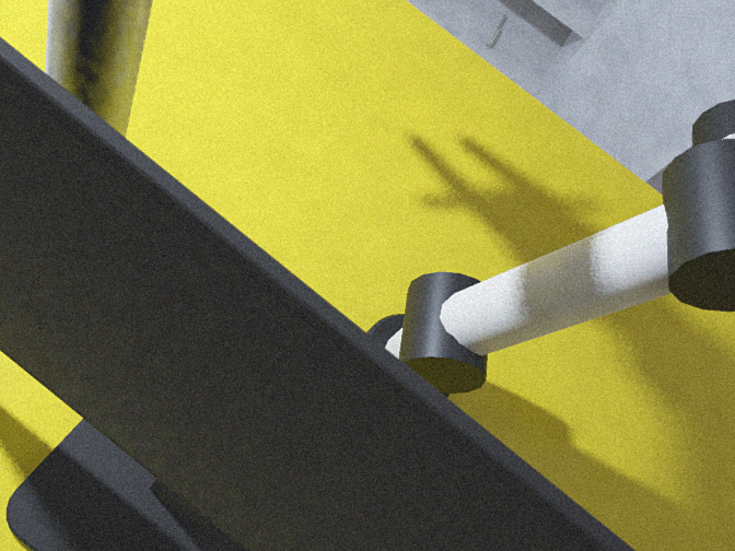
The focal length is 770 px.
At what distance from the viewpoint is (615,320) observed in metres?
0.939

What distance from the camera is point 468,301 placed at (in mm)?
650

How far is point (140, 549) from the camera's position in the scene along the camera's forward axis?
24.33 inches

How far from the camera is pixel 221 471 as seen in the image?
0.472 meters

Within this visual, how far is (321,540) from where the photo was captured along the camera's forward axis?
459 mm

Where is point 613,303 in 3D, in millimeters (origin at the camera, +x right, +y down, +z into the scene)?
(177, 20, 562)

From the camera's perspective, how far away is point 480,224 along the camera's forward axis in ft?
3.035

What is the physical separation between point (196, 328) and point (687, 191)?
335 mm

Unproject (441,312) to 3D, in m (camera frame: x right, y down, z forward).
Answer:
(0.064, 0.032, 0.674)

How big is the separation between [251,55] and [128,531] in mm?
555

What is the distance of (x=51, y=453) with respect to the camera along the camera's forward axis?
0.624 meters

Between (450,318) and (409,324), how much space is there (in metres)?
0.043

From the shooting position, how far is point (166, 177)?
0.945 ft

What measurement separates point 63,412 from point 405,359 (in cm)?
29.9

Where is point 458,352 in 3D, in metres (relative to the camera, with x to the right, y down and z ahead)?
(0.078, 0.066, 0.656)

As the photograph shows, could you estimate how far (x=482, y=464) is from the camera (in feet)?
0.973

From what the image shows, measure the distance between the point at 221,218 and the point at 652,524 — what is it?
0.711 meters

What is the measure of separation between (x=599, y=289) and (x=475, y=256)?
0.346 m
